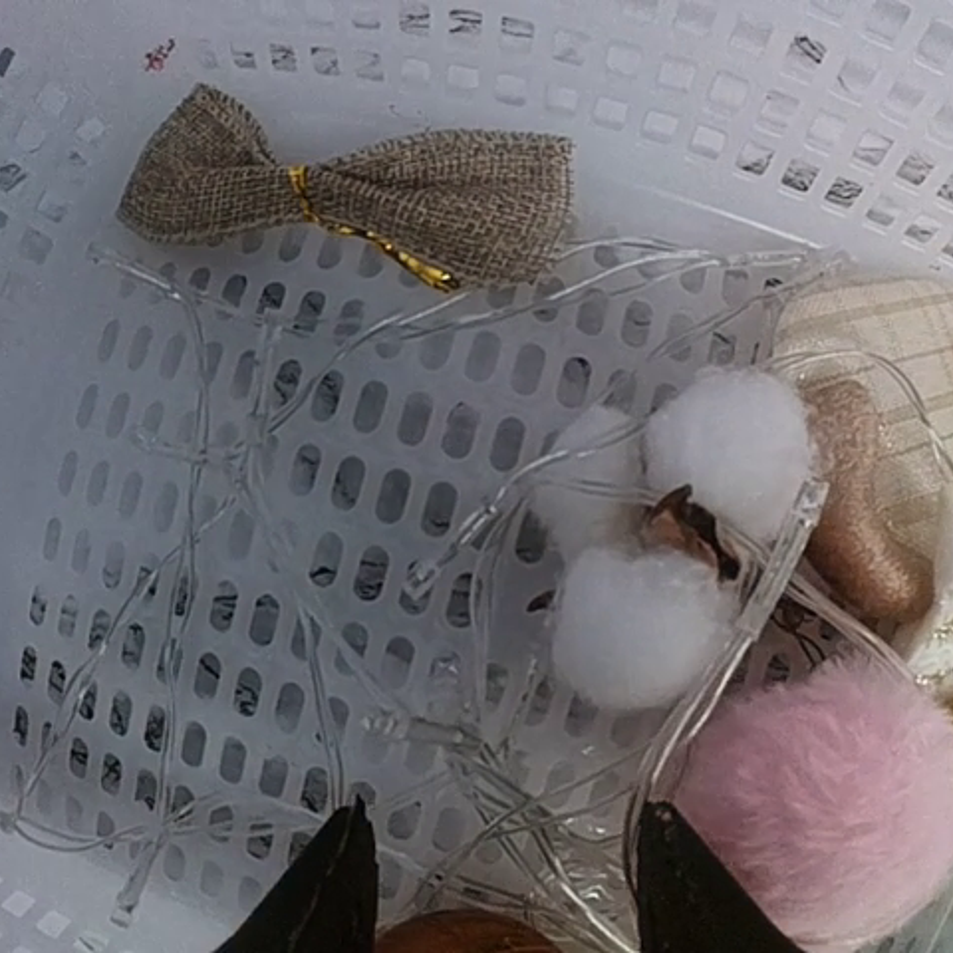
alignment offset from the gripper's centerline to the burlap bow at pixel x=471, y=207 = left by 7 mm, up by 86 mm
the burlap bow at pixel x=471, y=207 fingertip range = 112 mm
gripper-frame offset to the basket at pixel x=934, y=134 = right by 83 mm, up by 109 mm, forward by 56 mm
